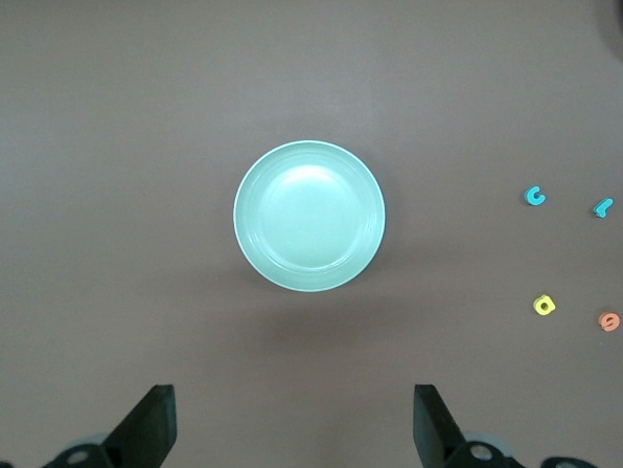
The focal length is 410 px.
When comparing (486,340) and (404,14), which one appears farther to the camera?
(486,340)

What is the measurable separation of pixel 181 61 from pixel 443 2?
1.131 feet

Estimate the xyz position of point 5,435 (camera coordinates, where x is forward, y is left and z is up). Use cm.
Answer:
(61.1, 45.8, -30.1)

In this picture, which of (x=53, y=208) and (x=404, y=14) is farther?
(x=53, y=208)

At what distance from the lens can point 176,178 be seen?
552mm

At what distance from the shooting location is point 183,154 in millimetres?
547

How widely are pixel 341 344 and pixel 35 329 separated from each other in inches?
17.41

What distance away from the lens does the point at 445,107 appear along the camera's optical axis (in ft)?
1.739

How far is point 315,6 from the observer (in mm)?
517

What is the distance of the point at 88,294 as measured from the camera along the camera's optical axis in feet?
1.895

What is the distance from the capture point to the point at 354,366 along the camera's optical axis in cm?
58.2

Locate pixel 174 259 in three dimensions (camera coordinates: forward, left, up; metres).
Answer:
(0.567, 0.191, -0.035)

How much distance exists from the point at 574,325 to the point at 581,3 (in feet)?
1.406

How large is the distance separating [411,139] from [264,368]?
14.96 inches

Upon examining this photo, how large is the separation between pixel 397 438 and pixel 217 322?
0.318 meters

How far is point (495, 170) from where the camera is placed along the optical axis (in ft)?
1.770

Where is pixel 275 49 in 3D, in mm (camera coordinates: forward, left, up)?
(525, 46, 237)

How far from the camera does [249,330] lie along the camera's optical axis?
0.579 metres

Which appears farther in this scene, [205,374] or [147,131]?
[205,374]

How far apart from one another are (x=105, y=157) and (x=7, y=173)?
0.447 ft

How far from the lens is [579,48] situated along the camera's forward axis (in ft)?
1.690
